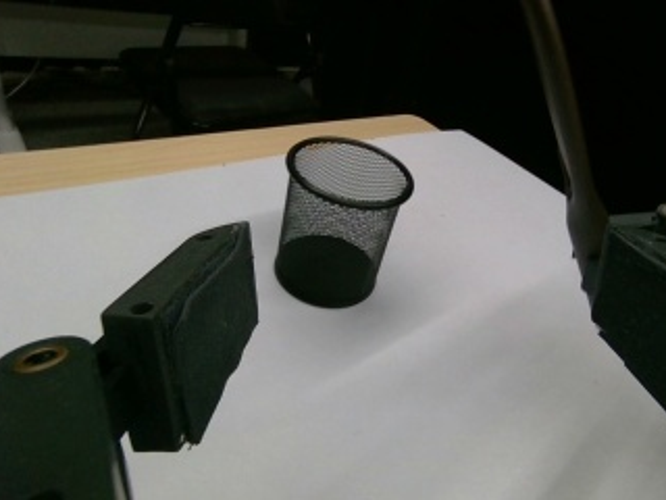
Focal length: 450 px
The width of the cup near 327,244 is 0.07 m.
